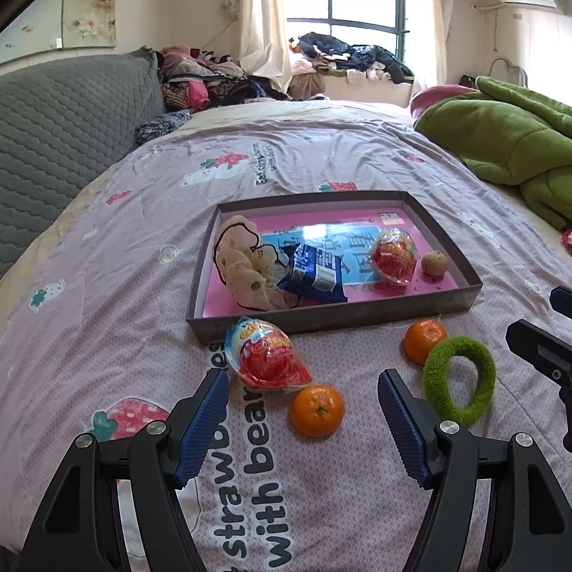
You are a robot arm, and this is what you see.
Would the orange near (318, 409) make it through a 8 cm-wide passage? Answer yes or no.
yes
